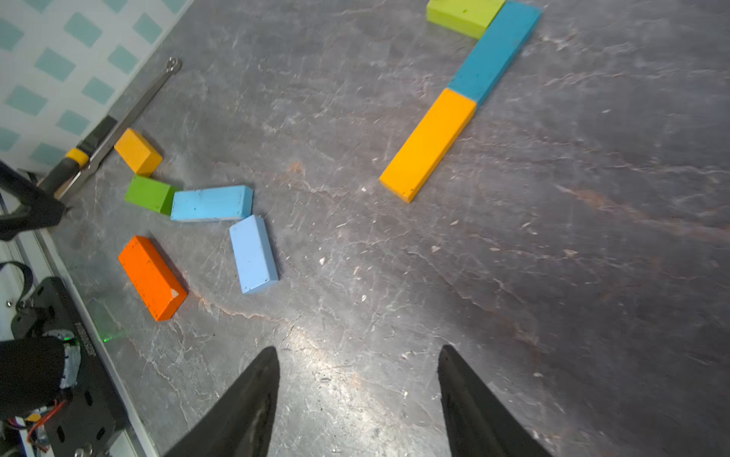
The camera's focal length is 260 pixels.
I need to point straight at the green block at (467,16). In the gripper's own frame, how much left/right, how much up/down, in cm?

right: 9.3 cm, then up: 13.8 cm

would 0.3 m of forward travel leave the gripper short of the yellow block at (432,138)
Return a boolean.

false

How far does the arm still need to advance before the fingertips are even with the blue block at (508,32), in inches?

7.4 in

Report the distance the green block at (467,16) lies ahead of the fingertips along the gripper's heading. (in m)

0.211 m

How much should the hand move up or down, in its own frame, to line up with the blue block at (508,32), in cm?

up: 12.4 cm

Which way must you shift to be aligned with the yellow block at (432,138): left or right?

right

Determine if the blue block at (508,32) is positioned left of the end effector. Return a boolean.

false

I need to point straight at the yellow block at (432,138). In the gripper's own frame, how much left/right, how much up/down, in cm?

right: 5.7 cm, then up: 5.2 cm

